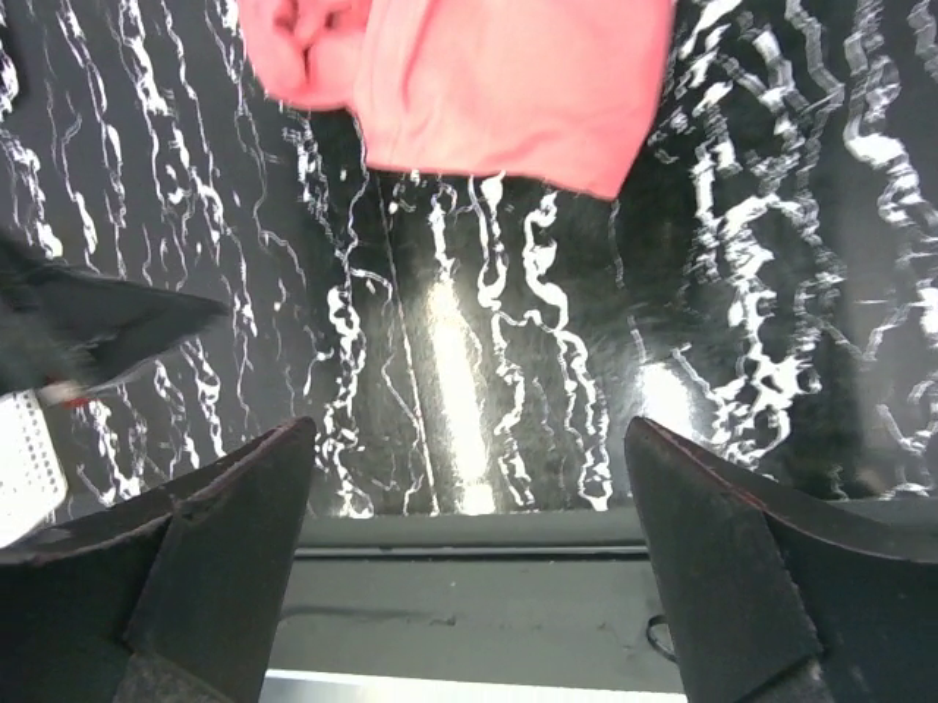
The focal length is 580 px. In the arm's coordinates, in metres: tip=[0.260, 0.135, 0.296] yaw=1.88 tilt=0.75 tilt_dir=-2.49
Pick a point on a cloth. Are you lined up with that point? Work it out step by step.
Cloth: at (538, 88)
Where the gripper would land if it went straight down: (592, 317)
Gap right in the picture ~ -0.036 m
Gap up in the picture ~ 0.154 m
Picture right, in the arm's axes = (cos(yaw), sin(yaw)) = (cos(1.88), sin(1.88)) = (-0.304, 0.953)
Picture up, in the arm's axes = (-sin(yaw), cos(yaw)) = (-0.953, -0.304)
Move = gap right * picture right + gap up * picture up = -0.036 * (-0.304, 0.953) + 0.154 * (-0.953, -0.304) = (-0.136, -0.081) m
Target = tip + move = (0.260, 0.135) + (-0.136, -0.081) = (0.124, 0.054) m
Distance to move = sqrt((-0.136)**2 + (-0.081)**2) = 0.158 m
Lined up (within 0.02 m)? 0.158 >= 0.02, so no
